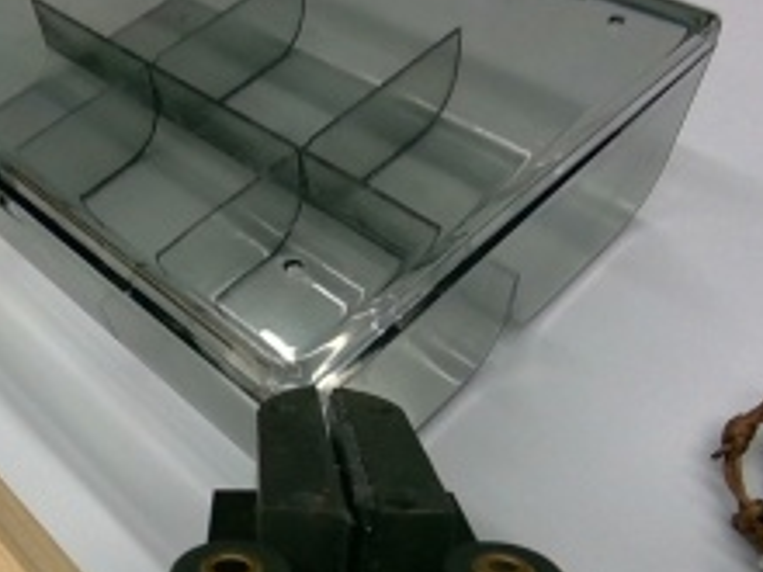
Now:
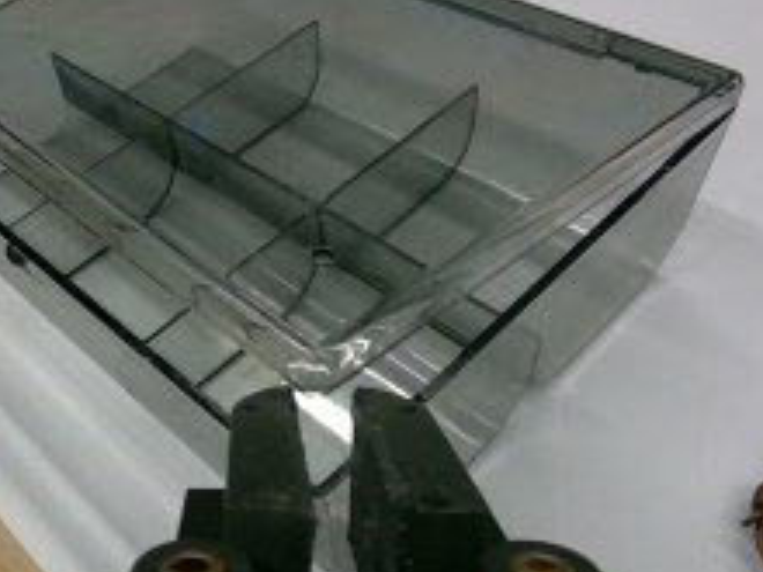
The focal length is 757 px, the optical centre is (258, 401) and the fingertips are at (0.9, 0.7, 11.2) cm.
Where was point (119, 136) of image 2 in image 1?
[101, 81]
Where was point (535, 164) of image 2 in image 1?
[516, 108]
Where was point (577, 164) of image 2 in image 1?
[561, 111]
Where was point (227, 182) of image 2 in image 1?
[210, 128]
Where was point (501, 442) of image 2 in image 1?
[479, 381]
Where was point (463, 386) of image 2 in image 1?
[437, 320]
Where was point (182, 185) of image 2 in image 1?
[164, 131]
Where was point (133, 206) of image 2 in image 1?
[116, 152]
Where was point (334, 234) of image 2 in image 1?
[319, 178]
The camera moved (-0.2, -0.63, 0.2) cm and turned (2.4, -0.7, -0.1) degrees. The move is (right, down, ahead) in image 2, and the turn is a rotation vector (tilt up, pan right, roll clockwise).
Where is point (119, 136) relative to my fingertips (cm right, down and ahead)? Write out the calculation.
Same point in image 1: (101, 81)
Lens distortion: small
With the camera's turn undone = (101, 81) rotated by (-2.4, 0.7, 0.1) degrees = (114, 118)
Parallax in y = 118 - 136 = -18 px
Pixels from centre = 118 - 401 = -283 px
Depth = (focal length × move down - pixels from centre × move ahead) / parallax = (757 × (-0.63) - (-283) × 0.2) / (-18) = (-476.91 - (-56.6)) / (-18) = -420.31 / (-18) = 23.4 cm
Right of the camera = (x - centre x) × depth / focal length = (119 - 258) × 23.4 / 757 = -4.3 cm
Down from the camera = (y - centre y) × depth / focal length = (136 - 401) × 23.4 / 757 = -8.2 cm
Offset = (right, down, depth) - fingertips = (-4.3, -8.2, 23.4) - (0.9, 0.7, 11.2) = (-5.2, -8.9, 12.2) cm
Would closing now pinch that exact spot? no
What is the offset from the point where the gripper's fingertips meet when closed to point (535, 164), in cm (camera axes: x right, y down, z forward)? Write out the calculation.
Same point in image 1: (516, 108)
Lens distortion: small
With the camera's turn undone = (516, 108) rotated by (-2.4, 0.7, 0.1) degrees = (523, 143)
Parallax in y = 143 - 164 = -21 px
Pixels from centre = 143 - 401 = -258 px
Depth = (focal length × move down - pixels from centre × move ahead) / parallax = (757 × (-0.63) - (-258) × 0.2) / (-21) = (-476.91 - (-51.6)) / (-21) = -425.31 / (-21) = 20.3 cm
Right of the camera = (x - centre x) × depth / focal length = (535 - 258) × 20.3 / 757 = 7.4 cm
Down from the camera = (y - centre y) × depth / focal length = (164 - 401) × 20.3 / 757 = -6.4 cm
Offset = (right, down, depth) - fingertips = (7.4, -6.4, 20.3) - (0.9, 0.7, 11.2) = (6.5, -7.1, 9.1) cm
Would closing now pinch that exact spot? no
